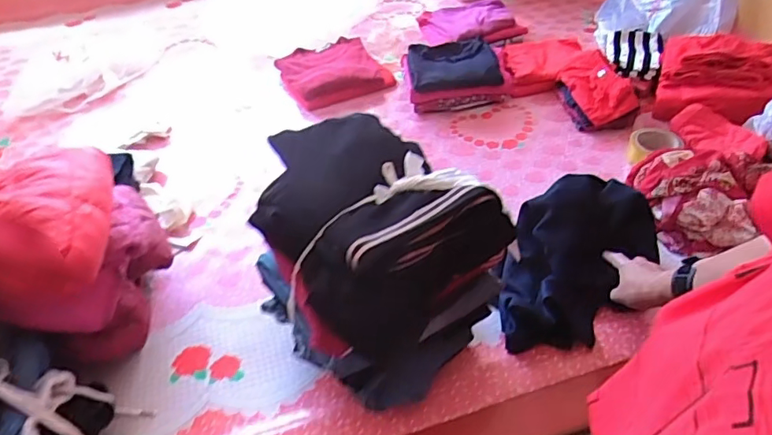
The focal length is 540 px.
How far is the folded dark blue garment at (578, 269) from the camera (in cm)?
82.8
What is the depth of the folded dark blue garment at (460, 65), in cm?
134.3
